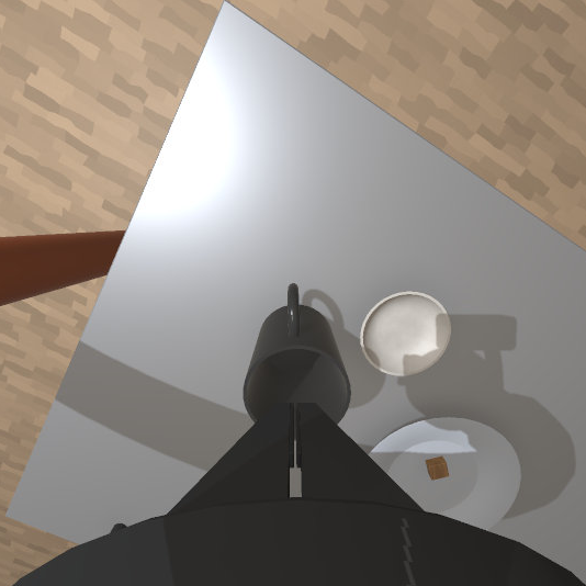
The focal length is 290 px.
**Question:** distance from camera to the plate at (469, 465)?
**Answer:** approximately 15.0 in

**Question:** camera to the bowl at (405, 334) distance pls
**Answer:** approximately 13.2 in

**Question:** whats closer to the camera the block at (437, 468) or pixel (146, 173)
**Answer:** the block at (437, 468)

